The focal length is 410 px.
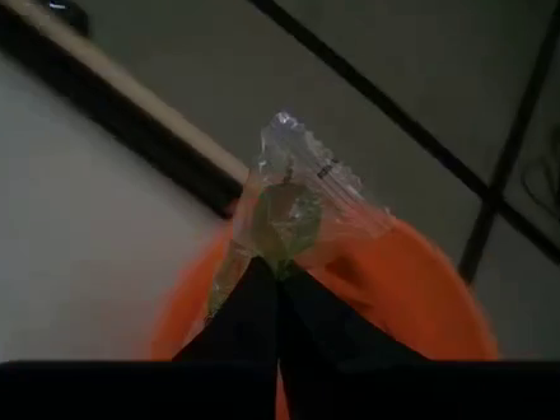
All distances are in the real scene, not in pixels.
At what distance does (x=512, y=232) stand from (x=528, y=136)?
18.21 inches

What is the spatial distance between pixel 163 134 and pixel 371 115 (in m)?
1.319

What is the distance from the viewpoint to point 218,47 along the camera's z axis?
50.42 inches

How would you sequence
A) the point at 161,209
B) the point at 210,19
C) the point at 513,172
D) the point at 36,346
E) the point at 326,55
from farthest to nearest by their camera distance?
the point at 513,172, the point at 326,55, the point at 210,19, the point at 161,209, the point at 36,346

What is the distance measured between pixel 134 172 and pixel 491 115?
1811mm

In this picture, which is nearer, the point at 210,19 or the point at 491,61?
the point at 210,19

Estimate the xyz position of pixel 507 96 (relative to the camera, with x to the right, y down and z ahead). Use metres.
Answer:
(0.945, -0.479, 1.832)

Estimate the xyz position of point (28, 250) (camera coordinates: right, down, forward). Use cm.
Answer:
(-13.9, 2.2, 21.5)

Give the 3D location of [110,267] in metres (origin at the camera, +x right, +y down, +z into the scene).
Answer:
(-0.099, 0.034, 0.232)

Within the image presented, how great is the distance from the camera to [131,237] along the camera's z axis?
0.242 metres

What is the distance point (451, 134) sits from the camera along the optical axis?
1.628m

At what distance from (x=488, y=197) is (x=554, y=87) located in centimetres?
77.8

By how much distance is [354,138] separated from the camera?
4.663 ft

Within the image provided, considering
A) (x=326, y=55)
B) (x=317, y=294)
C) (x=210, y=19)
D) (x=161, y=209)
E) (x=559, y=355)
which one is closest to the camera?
(x=317, y=294)

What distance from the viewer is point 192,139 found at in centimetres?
26.0

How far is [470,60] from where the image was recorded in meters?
1.789

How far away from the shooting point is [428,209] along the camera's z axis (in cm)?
148.4

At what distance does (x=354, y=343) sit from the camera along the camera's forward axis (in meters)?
0.065

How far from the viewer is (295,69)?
54.71 inches

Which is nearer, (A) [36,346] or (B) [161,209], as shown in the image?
(A) [36,346]

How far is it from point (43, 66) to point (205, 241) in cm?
14.4

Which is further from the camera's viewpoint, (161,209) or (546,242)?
(546,242)

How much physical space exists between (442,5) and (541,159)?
762mm
